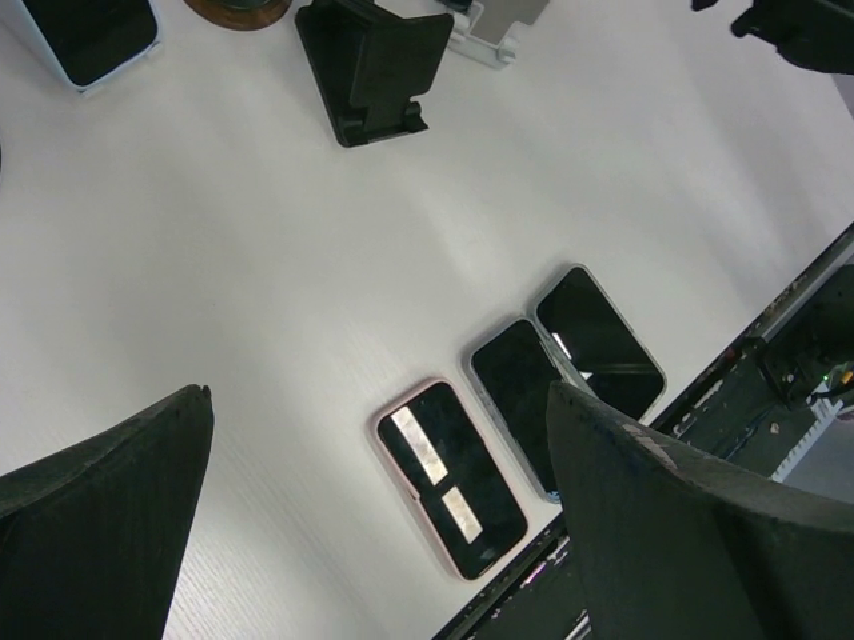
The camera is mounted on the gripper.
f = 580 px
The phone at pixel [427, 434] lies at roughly 440 millimetres from the camera.
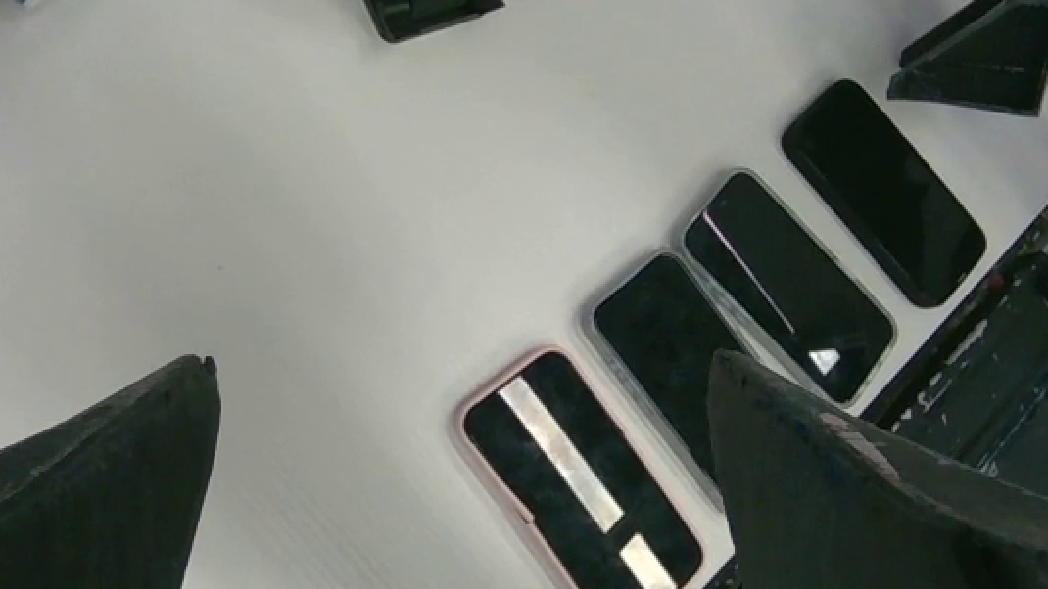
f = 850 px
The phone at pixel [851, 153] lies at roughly 544 millimetres from the camera.
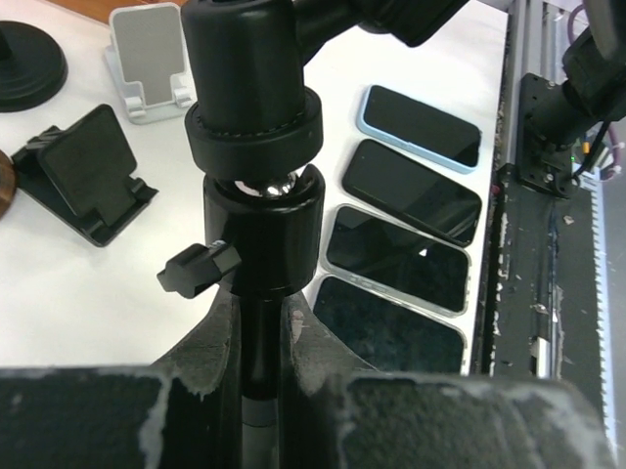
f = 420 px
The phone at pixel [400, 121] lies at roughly 490 millimetres from the camera.
